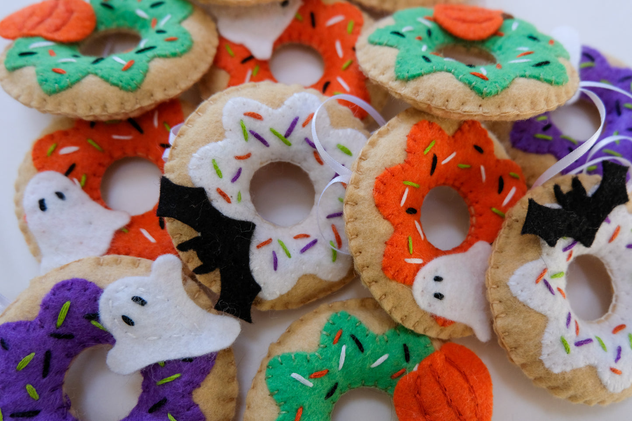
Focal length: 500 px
Q1. depth from camera for the white felt icing layer at column 263, row 153
A1. 183 millimeters

Q2. Where along the depth axis is the orange felt pumpkin at column 468, row 21, counting from the camera?
A2. 190 millimeters

Q3. Distance, the white felt icing layer at column 263, row 153 to the felt donut ornament at column 229, row 201?
A3. 23 millimeters

Q4. How far is the spot at column 585, row 18 from where the picture was taken?
A4. 235 millimeters

Q5. What's the range from the camera to the black felt bat at column 214, row 244?
A5. 170 millimeters

